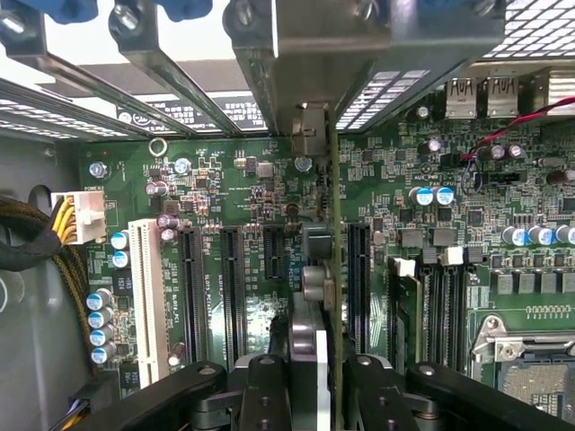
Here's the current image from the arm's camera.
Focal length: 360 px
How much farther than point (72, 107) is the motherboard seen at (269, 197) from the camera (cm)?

6.8 centimeters

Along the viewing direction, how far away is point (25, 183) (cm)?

14.8 centimeters

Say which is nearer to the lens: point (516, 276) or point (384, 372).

Point (384, 372)

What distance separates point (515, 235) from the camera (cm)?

16.3 centimeters

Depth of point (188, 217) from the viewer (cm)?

17.3 centimeters

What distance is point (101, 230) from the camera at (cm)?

16.9 centimeters

